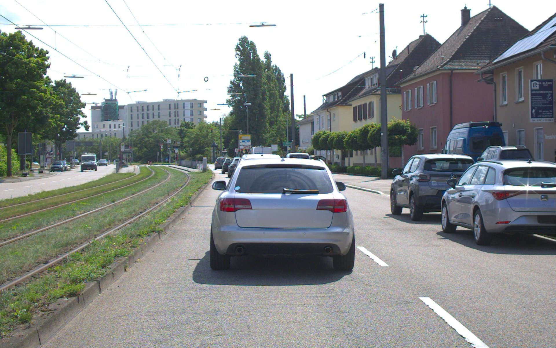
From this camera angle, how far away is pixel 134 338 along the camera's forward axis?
824 centimetres

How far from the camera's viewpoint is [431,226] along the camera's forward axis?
841 inches

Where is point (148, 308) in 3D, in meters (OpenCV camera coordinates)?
(-1.25, 1.34, 9.75)

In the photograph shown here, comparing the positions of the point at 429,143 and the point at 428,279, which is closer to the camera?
the point at 428,279

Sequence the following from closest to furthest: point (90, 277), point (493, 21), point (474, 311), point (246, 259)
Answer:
1. point (474, 311)
2. point (90, 277)
3. point (246, 259)
4. point (493, 21)

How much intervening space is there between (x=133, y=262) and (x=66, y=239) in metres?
4.66

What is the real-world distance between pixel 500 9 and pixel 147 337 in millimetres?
60591

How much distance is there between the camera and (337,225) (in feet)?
38.2

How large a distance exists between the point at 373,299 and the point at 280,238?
147 centimetres

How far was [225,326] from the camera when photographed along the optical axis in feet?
29.0

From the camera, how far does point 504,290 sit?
37.1 ft

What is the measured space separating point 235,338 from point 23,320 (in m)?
1.79

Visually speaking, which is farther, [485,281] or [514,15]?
[514,15]

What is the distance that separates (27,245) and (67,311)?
7.50 meters

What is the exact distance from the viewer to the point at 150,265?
44.5ft

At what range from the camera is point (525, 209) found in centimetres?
1598

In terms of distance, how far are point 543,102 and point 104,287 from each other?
33.5 m

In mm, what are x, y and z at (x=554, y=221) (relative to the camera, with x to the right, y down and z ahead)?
(4532, 821, 16163)

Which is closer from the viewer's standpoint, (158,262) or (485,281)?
(485,281)

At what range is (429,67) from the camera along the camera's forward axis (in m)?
72.3

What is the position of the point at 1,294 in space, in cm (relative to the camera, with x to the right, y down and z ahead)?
(-280, 125, 1013)

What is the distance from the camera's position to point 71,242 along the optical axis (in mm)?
16204

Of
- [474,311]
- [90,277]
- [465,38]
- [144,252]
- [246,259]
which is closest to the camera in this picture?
[474,311]
